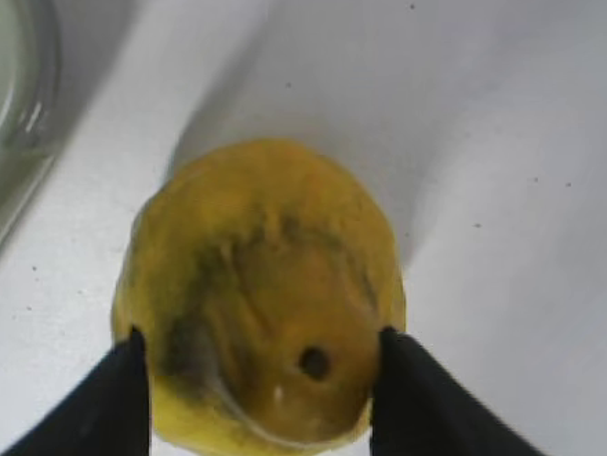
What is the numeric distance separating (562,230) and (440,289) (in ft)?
0.122

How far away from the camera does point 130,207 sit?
0.614 ft

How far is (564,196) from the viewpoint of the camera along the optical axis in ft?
0.630

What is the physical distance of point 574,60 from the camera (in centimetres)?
18.0

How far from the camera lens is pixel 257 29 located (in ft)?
0.570

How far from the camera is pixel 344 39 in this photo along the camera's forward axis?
176mm

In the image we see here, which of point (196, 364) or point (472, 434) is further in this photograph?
point (196, 364)

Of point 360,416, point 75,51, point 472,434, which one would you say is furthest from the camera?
point 75,51

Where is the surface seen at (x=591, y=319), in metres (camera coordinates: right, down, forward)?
(0.084, 0.027, 0.205)

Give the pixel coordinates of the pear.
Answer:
(258, 300)

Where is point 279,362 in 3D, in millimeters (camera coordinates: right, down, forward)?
(-4, 22, 110)

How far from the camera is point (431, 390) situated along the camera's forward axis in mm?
97

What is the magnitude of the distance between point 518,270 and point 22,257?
14.2 cm

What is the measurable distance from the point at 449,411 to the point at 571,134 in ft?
0.390

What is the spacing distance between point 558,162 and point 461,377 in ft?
0.229

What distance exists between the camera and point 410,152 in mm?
186

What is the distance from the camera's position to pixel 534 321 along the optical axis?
204mm

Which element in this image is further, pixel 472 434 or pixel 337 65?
pixel 337 65
